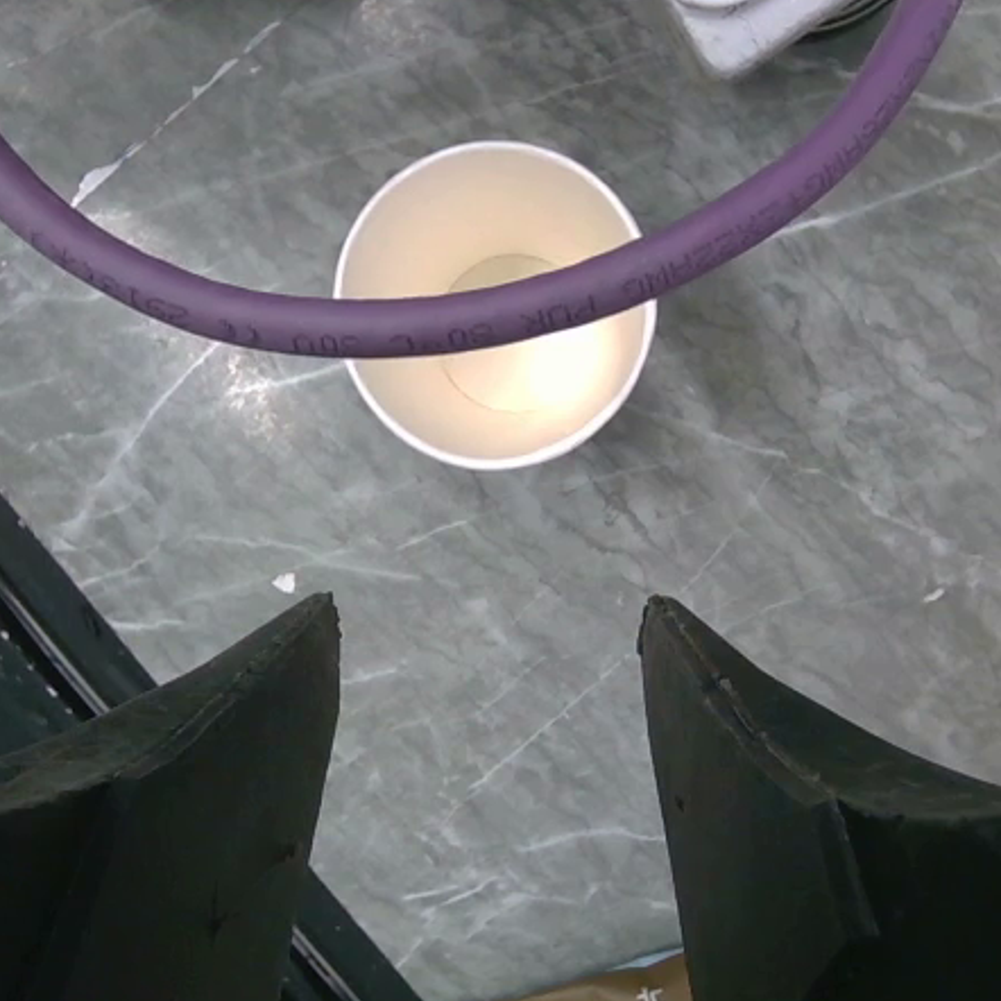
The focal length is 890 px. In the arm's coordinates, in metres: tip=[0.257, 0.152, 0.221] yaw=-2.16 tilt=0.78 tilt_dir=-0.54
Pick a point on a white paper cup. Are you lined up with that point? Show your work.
White paper cup: pixel (474, 216)
Going straight down, the gripper lands at: (538, 499)
Gap right in the image: about -0.019 m
Gap up in the image: about 0.098 m
Image right, in the arm's axes = (cos(yaw), sin(yaw)) = (cos(-2.16), sin(-2.16)) = (-0.556, -0.831)
Image up, in the arm's axes = (-sin(yaw), cos(yaw)) = (0.831, -0.556)
Move = gap right * image right + gap up * image up = -0.019 * (-0.556, -0.831) + 0.098 * (0.831, -0.556) = (0.092, -0.039) m
Target = tip + move = (0.257, 0.152) + (0.092, -0.039) = (0.349, 0.113) m
Distance to move = sqrt(0.092^2 + (-0.039)^2) = 0.100 m
Lined up (within 0.02 m)? 0.100 >= 0.02, so no
